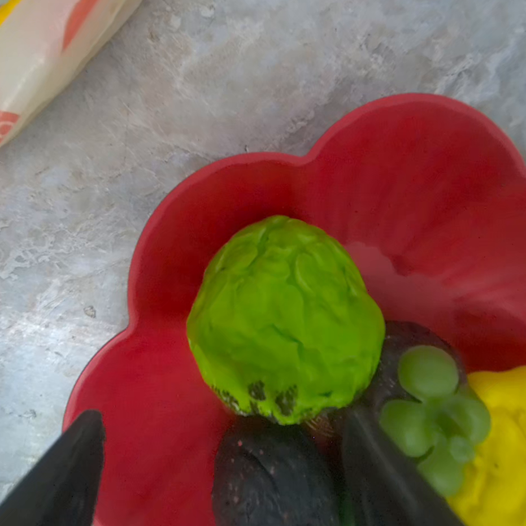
The estimated width of the bumpy green fruit is 6.8 cm.
Between the bumpy green fruit and the avocado, the nearer to the camera turns out to be the bumpy green fruit.
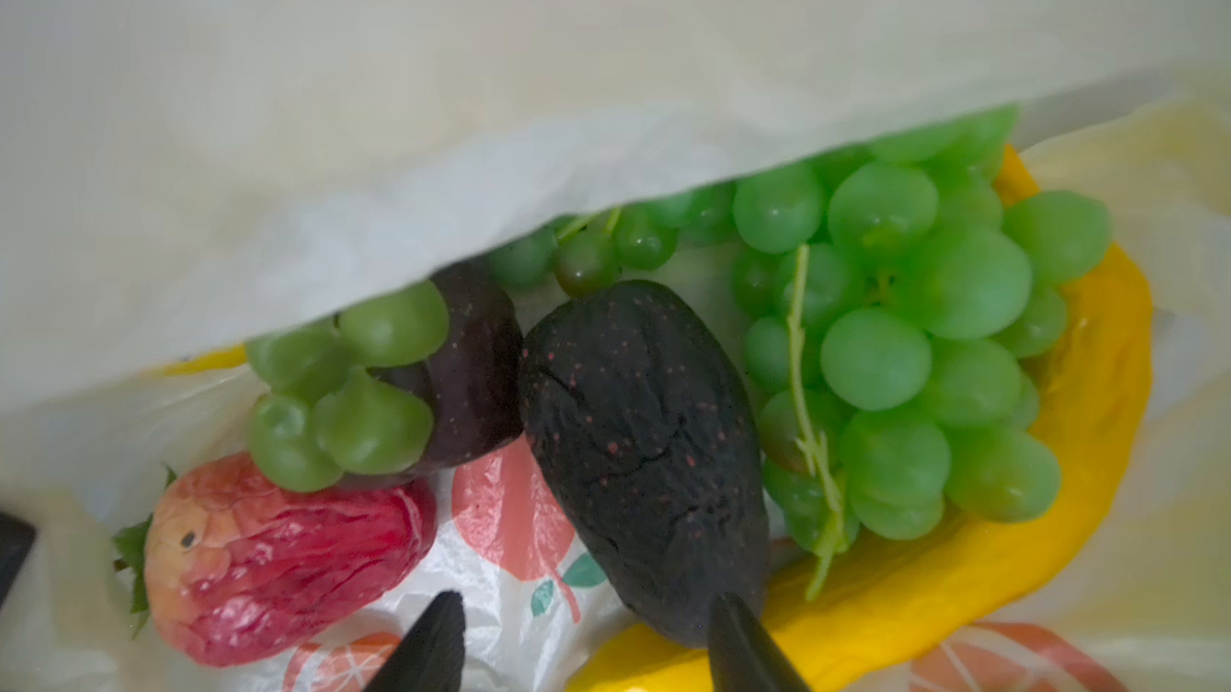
The estimated width of the dark avocado is 4.6 cm.
Between the green grapes and the strawberry, the nearer to the camera turns out to be the green grapes.
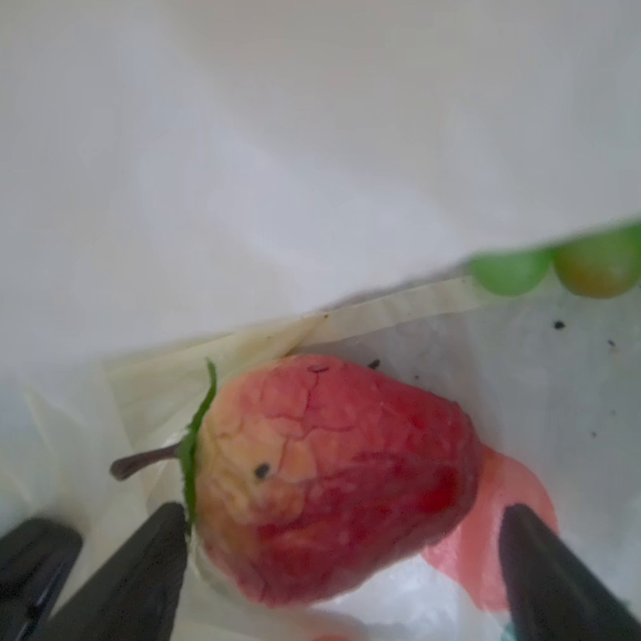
The estimated width of the strawberry is 6.1 cm.
